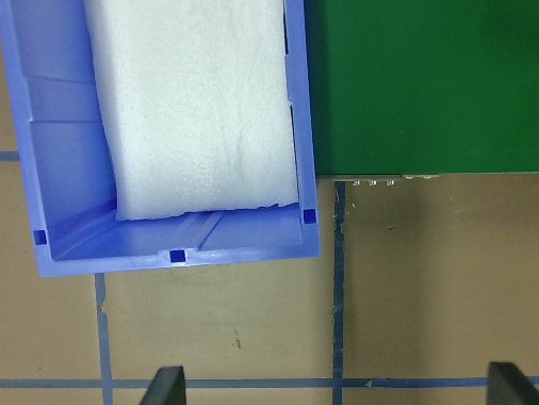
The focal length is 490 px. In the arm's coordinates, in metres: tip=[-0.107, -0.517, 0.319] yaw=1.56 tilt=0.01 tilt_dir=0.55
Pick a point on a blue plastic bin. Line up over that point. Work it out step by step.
Blue plastic bin: pixel (79, 239)
Spot straight below the gripper: (311, 249)
Offset right in the image ~ -0.179 m
Offset up in the image ~ 0.004 m
Image right, in the arm's axes = (cos(yaw), sin(yaw)) = (cos(1.56), sin(1.56)) = (0.011, 1.000)
Image up, in the arm's axes = (-sin(yaw), cos(yaw)) = (-1.000, 0.011)
Move = offset right * image right + offset up * image up = -0.179 * (0.011, 1.000) + 0.004 * (-1.000, 0.011) = (-0.006, -0.179) m
Target = tip + move = (-0.107, -0.517) + (-0.006, -0.179) = (-0.113, -0.696) m
Distance to move = sqrt((-0.006)**2 + (-0.179)**2) = 0.179 m
Lined up already (within 0.02 m)? 0.179 >= 0.02, so no
